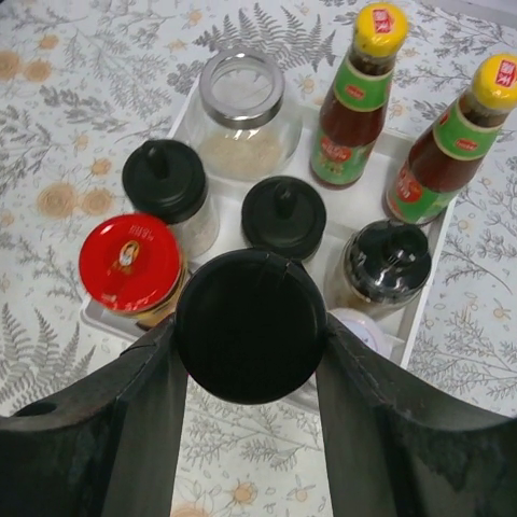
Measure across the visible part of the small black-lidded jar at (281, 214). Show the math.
True span ≈ 6.0 cm
Edges: (244, 202), (324, 228)
Span in pixels = √((324 − 244)² + (228 − 202)²) = 84 px
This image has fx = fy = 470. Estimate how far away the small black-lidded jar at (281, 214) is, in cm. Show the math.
Depth = focal length × true span / span in pixels = 470 × 6.0 / 84 = 33.6 cm
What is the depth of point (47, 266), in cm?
44.2
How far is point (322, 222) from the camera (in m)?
0.33
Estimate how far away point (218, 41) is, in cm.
51.4
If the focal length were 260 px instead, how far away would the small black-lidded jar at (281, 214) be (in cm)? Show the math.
Depth = focal length × true span / span in pixels = 260 × 6.0 / 84 = 18.6 cm
